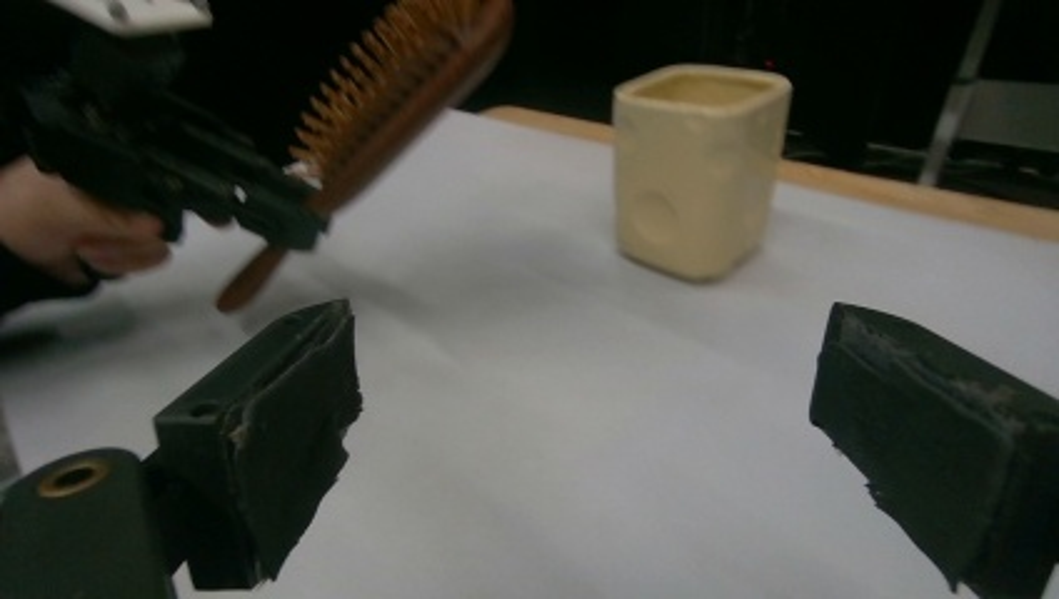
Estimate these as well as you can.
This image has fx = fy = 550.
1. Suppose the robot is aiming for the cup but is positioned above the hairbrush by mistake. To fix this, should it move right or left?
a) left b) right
b
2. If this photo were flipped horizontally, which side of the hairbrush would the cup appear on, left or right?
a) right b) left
b
